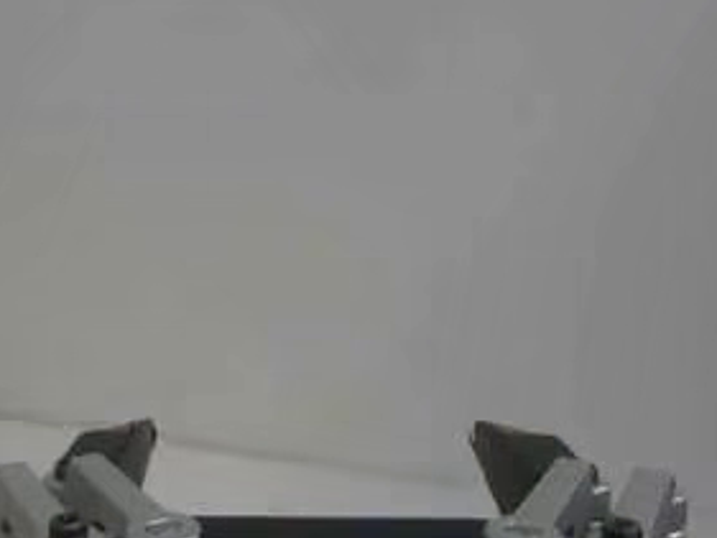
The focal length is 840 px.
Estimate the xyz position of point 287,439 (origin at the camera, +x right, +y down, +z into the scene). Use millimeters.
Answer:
(-53, 123, 604)

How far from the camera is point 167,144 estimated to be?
1.840 ft

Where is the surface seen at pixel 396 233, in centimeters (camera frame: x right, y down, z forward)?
(2.3, -2.4, 55.1)

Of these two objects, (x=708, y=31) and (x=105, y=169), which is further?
(x=105, y=169)

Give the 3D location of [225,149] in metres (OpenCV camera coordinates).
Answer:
(-0.090, -0.081, 0.555)

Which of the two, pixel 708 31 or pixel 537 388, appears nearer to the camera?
pixel 708 31

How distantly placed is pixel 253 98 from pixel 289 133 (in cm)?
3.3

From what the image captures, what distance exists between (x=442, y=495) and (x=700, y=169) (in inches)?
10.46

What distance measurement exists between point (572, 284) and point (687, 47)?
15.5 cm

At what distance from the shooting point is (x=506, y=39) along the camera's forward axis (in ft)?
1.67

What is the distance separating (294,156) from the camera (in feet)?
1.80

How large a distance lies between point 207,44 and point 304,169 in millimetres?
104

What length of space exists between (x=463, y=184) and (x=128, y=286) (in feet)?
0.81

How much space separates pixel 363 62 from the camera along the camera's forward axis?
1.725ft

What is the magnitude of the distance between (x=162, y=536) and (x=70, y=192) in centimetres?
48.2

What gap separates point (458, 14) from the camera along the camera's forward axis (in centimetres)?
51.0

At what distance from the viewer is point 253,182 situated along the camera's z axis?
1.830ft

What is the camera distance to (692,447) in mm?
560

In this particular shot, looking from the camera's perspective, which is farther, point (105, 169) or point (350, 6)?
point (105, 169)

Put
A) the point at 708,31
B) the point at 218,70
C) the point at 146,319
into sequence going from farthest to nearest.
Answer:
the point at 146,319 → the point at 218,70 → the point at 708,31

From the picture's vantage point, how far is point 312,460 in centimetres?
60.5

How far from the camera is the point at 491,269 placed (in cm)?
54.8

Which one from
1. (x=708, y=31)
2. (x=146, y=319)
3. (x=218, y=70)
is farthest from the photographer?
(x=146, y=319)
